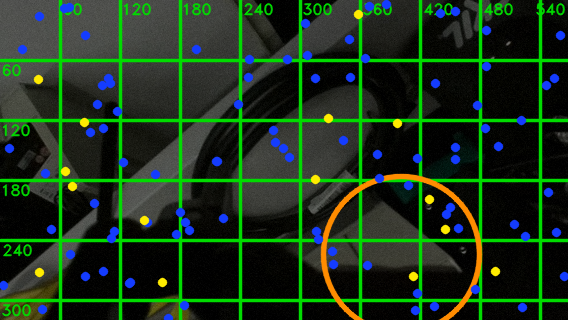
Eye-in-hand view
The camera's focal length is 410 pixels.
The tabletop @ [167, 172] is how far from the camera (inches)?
approx. 8.1 in
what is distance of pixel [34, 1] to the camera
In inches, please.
approx. 16.0 in
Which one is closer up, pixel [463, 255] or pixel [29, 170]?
pixel [463, 255]
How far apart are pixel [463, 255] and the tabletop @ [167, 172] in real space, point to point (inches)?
approx. 7.9 in
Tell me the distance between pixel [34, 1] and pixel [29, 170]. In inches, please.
approx. 6.8 in
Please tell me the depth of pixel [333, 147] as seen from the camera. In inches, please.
approx. 10.4 in
